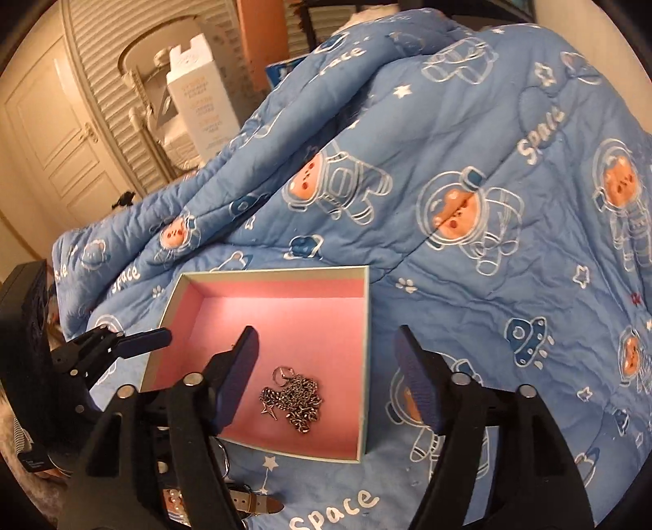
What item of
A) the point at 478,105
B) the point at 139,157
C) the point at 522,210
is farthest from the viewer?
the point at 139,157

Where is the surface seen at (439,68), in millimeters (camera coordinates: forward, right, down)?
(144, 94, -160)

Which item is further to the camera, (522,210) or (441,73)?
(522,210)

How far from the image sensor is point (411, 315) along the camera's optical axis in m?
0.22

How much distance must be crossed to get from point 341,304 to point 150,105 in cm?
128.8

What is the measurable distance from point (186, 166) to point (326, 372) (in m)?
1.17

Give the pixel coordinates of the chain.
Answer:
(296, 398)

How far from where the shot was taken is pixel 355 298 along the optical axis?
242mm

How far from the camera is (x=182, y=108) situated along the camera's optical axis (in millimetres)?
392

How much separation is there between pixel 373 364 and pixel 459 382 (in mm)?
134

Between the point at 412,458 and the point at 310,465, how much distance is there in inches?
3.11

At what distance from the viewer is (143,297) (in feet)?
0.93

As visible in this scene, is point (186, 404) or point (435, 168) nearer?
point (186, 404)

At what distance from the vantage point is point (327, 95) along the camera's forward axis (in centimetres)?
23.0

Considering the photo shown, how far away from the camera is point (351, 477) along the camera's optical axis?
0.454ft

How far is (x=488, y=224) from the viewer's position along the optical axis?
18.6 cm

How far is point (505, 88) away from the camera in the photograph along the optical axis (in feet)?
0.41

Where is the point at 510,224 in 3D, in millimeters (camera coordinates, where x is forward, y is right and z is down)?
(178, 166, -35)
